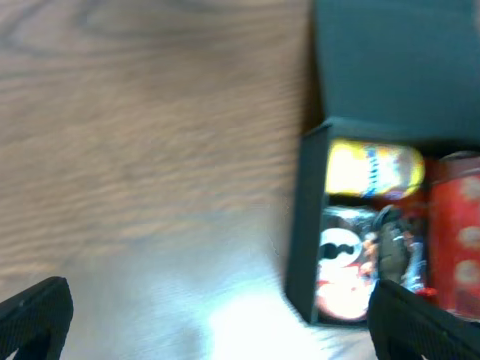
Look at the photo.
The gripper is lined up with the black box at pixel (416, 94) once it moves 19.0 centimetres right and 1.0 centimetres up.
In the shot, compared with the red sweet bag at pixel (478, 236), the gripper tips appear lower.
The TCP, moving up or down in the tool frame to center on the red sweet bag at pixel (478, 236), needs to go 9.0 centimetres down.
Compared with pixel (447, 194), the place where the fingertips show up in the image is lower.
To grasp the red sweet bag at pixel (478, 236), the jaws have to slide right.
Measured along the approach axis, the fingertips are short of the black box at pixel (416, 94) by 24.1 centimetres.
